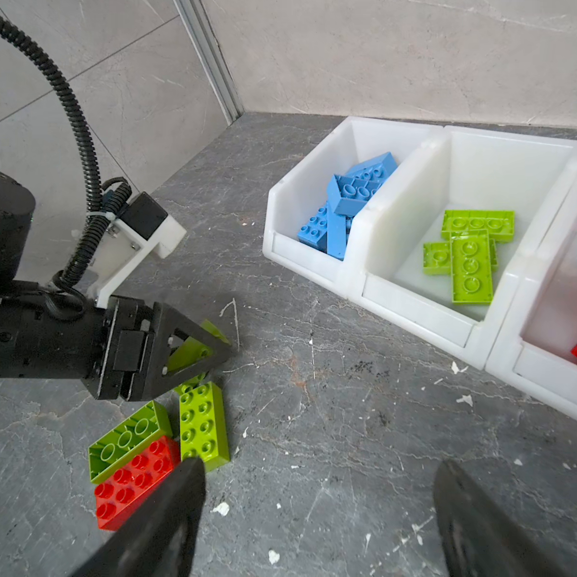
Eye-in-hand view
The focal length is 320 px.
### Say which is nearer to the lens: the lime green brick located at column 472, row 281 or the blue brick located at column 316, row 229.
the lime green brick

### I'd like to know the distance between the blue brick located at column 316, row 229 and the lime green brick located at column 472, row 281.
17.1 centimetres

